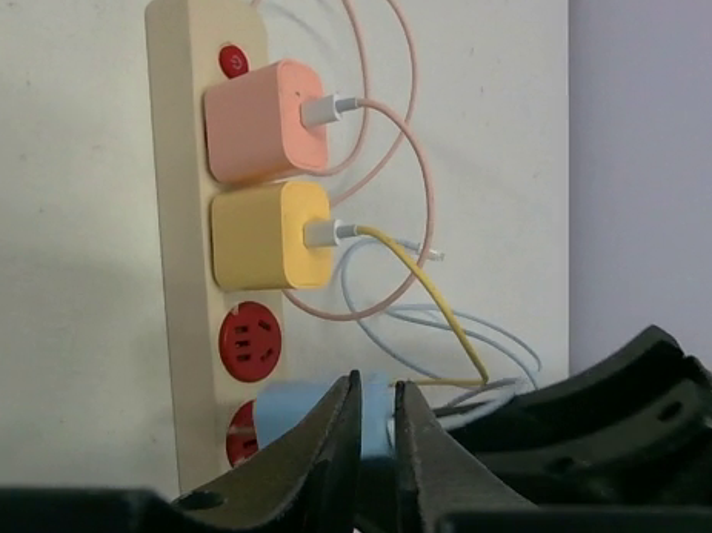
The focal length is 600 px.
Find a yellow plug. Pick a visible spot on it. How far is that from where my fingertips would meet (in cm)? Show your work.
Where the fingertips would meet: pixel (378, 391), depth: about 14.9 cm
Yellow plug: pixel (259, 223), depth: about 23.6 cm
Ahead = object depth - fingertip depth = 23.6 - 14.9 = 8.7 cm
Right of the fingertips: about -5.0 cm
Down from the fingertips: about -5.6 cm
Distance = sqrt(ahead^2 + right^2 + down^2) = sqrt(8.7^2 + (-5.0)^2 + (-5.6)^2) = 11.5 cm
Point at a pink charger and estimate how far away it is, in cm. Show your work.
Position in the image: (259, 140)
Opposite edges: (260, 68), (270, 180)
Size in pixels = sqrt((270 - 260)^2 + (180 - 68)^2) = 112 px
Physical size: about 4.3 cm
Distance = focal length * physical size / size in pixels = 600 * 4.3 / 112 = 23.0 cm
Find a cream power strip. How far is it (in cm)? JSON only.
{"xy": [208, 36], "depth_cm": 25.7}
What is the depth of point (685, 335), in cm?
76.8
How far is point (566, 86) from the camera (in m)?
0.784
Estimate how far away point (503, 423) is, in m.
0.210
